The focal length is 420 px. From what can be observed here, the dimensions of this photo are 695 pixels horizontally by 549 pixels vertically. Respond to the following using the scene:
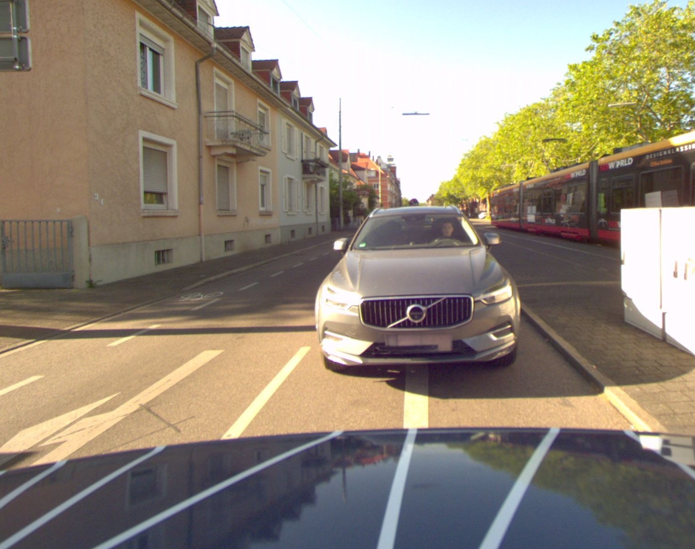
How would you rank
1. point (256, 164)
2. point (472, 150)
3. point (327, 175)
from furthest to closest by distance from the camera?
point (472, 150), point (327, 175), point (256, 164)

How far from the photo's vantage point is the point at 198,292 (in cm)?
1067

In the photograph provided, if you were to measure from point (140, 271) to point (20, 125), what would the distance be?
410cm

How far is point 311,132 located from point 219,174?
43.9ft

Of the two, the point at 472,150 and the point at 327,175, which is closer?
the point at 327,175

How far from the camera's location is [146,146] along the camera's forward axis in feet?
40.1

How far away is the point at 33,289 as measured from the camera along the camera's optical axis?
1019 centimetres

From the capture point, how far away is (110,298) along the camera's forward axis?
32.7 feet

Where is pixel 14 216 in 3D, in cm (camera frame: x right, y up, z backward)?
(-715, 138, -1044)

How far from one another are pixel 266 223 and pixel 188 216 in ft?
22.7

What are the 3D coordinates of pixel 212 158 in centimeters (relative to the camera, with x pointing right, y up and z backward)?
(-461, 417, -1537)

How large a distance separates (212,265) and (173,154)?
147 inches

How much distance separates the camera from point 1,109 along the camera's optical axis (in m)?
10.1

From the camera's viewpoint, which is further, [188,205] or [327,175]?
[327,175]

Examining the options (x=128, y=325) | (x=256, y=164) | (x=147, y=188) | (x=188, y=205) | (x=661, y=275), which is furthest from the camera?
(x=256, y=164)

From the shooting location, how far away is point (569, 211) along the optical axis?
659 inches

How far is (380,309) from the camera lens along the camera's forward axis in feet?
11.6

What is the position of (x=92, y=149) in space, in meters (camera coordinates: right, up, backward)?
(-5.62, 2.88, -10.22)

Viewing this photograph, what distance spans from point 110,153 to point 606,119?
26214mm

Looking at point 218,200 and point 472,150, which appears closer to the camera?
point 218,200

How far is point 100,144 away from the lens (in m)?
10.5

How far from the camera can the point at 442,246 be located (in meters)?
5.55

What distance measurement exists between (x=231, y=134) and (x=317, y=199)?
45.2ft
